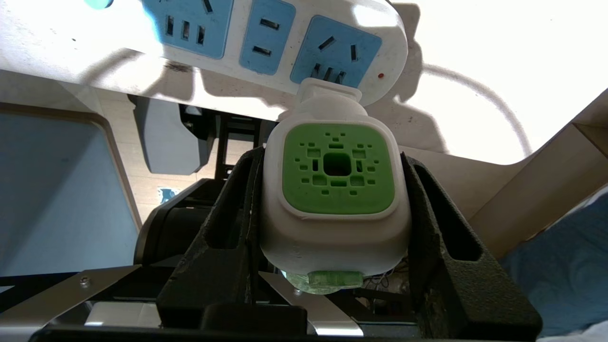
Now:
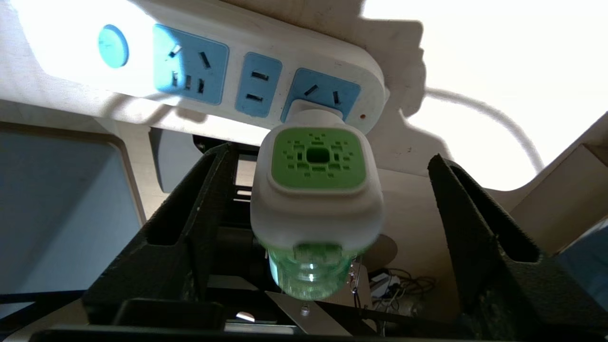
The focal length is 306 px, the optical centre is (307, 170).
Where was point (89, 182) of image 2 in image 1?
[73, 163]
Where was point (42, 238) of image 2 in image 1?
[25, 221]
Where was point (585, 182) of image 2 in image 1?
[574, 161]
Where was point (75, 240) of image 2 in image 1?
[61, 222]
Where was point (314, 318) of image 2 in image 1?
[307, 297]
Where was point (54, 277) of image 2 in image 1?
[41, 259]
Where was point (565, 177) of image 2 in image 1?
[555, 156]
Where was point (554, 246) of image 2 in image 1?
[540, 223]
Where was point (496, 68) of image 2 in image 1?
[500, 38]
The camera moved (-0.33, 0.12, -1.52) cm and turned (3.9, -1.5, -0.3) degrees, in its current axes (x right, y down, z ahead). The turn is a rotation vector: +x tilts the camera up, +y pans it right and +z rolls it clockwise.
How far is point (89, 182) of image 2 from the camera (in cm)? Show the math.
In image 1: (73, 163)
Lens distortion: small
Without the rotation = (73, 163) rotated by (-3.9, 1.5, 0.3) degrees = (85, 183)
Shift in x = 85 − 89 = -4 px, too small to triangulate
Estimated depth ≈ 100.7 cm
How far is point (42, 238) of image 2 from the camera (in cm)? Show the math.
In image 1: (25, 221)
Lens distortion: too large to triangulate
Estimated depth ≈ 84.6 cm
